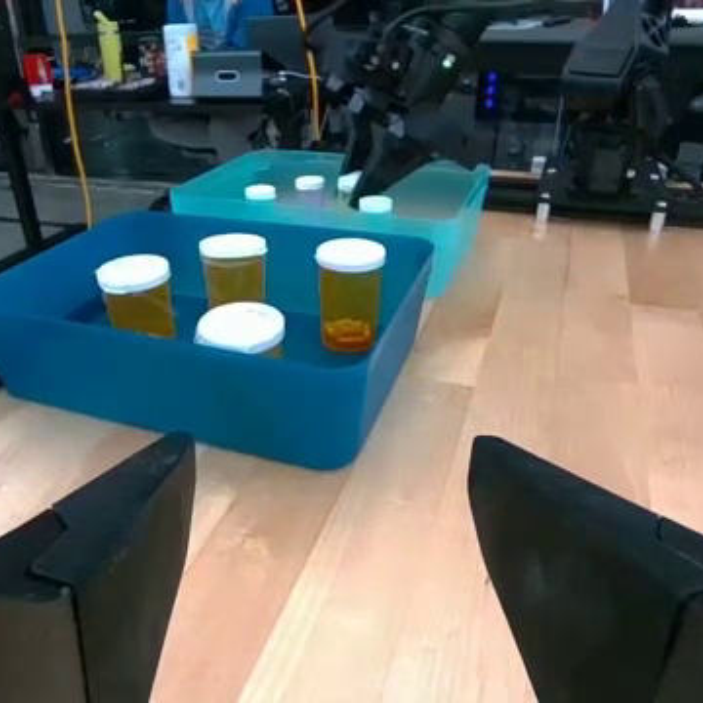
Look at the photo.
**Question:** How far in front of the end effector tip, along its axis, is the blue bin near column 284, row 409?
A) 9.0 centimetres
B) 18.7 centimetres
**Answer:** B

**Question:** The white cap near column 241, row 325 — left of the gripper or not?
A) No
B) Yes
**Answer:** B

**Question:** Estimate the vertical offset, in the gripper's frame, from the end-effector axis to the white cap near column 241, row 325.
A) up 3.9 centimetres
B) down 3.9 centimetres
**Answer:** B

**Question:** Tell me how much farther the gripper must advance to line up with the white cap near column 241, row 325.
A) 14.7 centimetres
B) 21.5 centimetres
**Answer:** B

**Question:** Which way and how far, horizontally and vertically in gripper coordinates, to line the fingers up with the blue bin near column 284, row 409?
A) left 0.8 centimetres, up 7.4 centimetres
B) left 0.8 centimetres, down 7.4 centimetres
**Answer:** B

